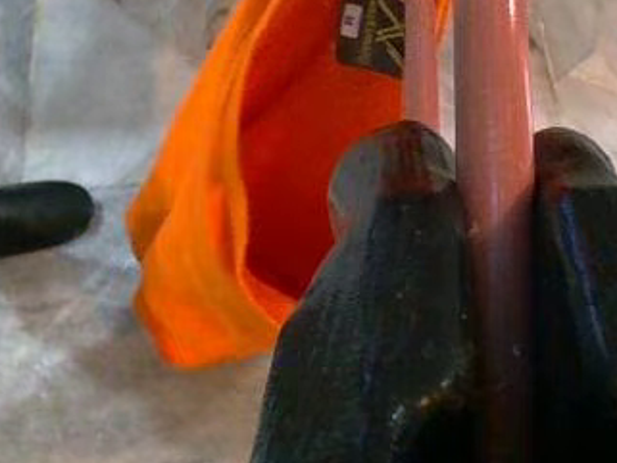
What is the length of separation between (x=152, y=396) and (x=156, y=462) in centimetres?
5.6

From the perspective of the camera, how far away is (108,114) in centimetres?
83.8

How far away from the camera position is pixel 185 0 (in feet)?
2.947

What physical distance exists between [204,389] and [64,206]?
0.216 metres

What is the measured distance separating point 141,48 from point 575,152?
839 mm

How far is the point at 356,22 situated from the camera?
0.534ft

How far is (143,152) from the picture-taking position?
82.7 cm

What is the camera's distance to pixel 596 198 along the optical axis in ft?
0.231

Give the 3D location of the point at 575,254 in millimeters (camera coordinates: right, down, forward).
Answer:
(23, 2, 65)

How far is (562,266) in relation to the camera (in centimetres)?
6.6

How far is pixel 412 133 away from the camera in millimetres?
83

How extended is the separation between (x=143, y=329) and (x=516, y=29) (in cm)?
71.5

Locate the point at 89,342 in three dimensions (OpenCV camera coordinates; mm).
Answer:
(-196, 99, 760)

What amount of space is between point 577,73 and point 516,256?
952 mm

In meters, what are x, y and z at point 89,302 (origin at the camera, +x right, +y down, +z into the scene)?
(-0.201, 0.064, 0.771)

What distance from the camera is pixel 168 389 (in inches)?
29.72

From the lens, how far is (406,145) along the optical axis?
8.1cm

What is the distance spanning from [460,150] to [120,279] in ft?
2.398
